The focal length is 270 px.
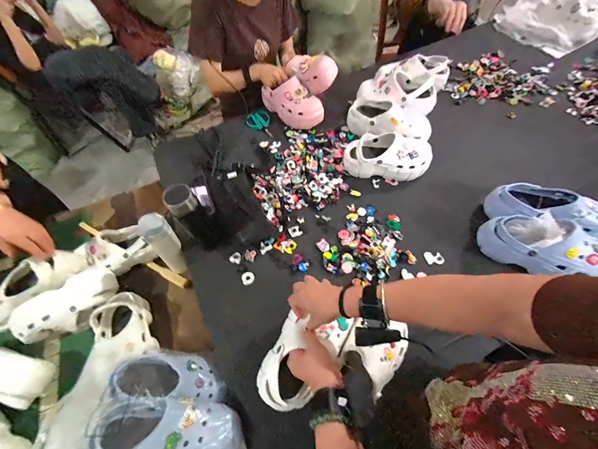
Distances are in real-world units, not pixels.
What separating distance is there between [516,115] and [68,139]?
97.32 inches

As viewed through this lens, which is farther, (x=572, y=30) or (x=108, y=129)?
(x=108, y=129)

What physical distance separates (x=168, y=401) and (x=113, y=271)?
447 millimetres

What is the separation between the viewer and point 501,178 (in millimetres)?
1083

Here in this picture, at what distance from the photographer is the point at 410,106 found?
82.5cm

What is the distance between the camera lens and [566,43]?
107.0 centimetres

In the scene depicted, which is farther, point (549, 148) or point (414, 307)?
point (549, 148)

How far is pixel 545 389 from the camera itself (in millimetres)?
222

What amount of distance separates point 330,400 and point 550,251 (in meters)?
0.557

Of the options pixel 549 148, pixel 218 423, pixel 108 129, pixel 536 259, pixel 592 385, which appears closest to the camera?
pixel 592 385

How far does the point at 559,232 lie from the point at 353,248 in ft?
1.410

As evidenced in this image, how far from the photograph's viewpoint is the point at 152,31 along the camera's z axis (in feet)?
6.371

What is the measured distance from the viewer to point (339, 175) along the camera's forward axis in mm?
811

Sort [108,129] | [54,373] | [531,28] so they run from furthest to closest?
[108,129] → [531,28] → [54,373]

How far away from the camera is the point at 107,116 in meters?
1.863

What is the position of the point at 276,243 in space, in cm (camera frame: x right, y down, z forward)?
(-5.9, 4.9, 71.4)

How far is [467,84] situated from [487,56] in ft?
0.763

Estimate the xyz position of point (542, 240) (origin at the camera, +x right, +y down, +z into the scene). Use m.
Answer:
(0.520, 0.034, 0.580)

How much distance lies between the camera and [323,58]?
2.751 feet

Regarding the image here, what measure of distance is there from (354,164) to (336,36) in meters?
1.718

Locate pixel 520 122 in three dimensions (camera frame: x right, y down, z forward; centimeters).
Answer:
(77.6, -35.8, 95.1)

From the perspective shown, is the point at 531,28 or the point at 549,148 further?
the point at 531,28

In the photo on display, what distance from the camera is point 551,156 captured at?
3.235ft
